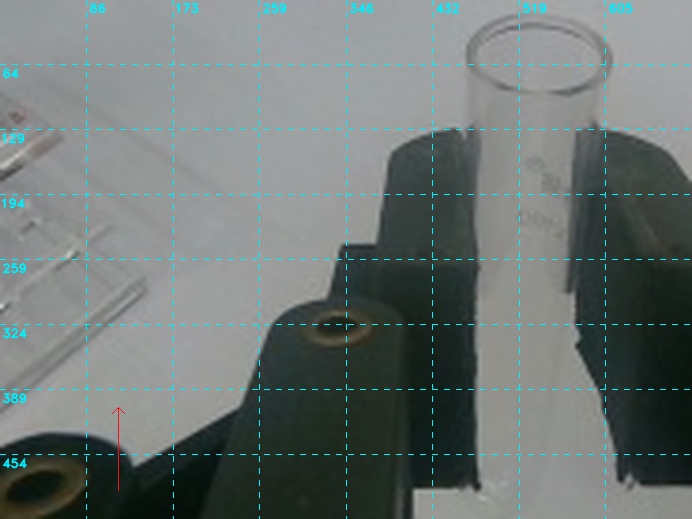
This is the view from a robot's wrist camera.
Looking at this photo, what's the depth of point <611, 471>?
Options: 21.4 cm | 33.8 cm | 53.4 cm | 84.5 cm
21.4 cm
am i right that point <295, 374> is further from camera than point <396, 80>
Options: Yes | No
No
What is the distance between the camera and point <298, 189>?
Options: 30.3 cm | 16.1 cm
30.3 cm
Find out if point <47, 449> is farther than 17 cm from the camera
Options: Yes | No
No
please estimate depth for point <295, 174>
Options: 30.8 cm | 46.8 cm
30.8 cm
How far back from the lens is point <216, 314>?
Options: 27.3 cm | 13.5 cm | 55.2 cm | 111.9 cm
27.3 cm
